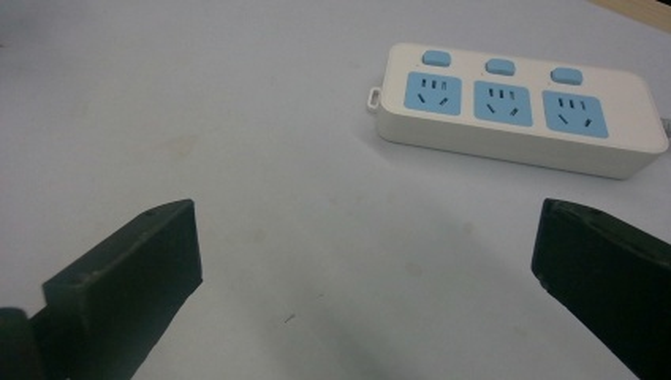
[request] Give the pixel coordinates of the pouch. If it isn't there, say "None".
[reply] None
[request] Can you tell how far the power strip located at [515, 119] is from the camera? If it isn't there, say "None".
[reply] 8.1 in
